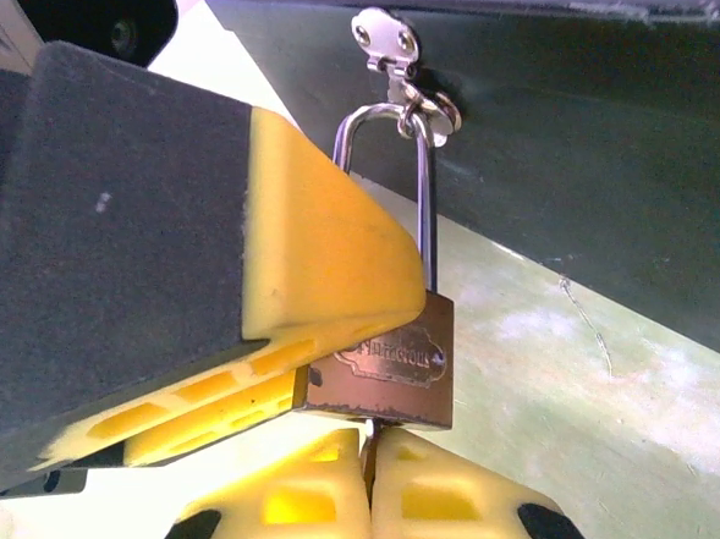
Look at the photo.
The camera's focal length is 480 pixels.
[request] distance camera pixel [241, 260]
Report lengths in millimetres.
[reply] 62 millimetres
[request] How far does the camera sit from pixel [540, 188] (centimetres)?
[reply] 11.1 centimetres
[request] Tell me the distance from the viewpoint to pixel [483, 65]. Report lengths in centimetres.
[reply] 9.1 centimetres
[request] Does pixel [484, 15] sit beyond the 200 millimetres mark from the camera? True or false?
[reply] false
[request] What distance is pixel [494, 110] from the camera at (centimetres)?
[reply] 10.0 centimetres
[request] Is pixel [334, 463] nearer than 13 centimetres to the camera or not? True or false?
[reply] true
